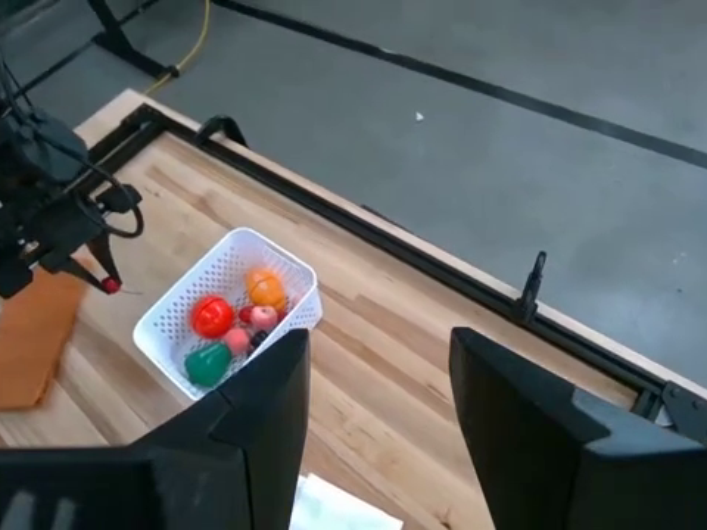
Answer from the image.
**Okay, the spot at (x=137, y=156) versus the spot at (x=46, y=374): which one's closer to the camera? Answer in a sentence.**
Of the two, the spot at (x=137, y=156) and the spot at (x=46, y=374), the one nearest the camera is the spot at (x=46, y=374).

**What distance is the spot at (x=542, y=136) from the camera at? Roughly is fine. Answer in a sentence.**
The spot at (x=542, y=136) sits 1.9 meters from the camera.

**Which one is less deep in the scene, the spot at (x=547, y=149) or the spot at (x=700, y=393)? Answer in a sentence.**
Checking the spot at (x=547, y=149) against the spot at (x=700, y=393), the one with less depth is the spot at (x=700, y=393).

**What's nearer the camera in this picture, the spot at (x=416, y=189) or the spot at (x=280, y=55)? Answer in a sentence.**
Of the spot at (x=416, y=189) and the spot at (x=280, y=55), the camera is closer to the spot at (x=416, y=189).

**How long would a straight line from the spot at (x=280, y=55) to the spot at (x=542, y=136) be? Roughly is fine. Answer in a sentence.**
The spot at (x=542, y=136) lies at a distance from the spot at (x=280, y=55) of about 1.4 meters.

**Find the real distance, not the image one, between the spot at (x=46, y=374) and the spot at (x=137, y=156). Roughly is fine. Answer in a sentence.**
The spot at (x=46, y=374) and the spot at (x=137, y=156) sit about 0.4 meters from each other.

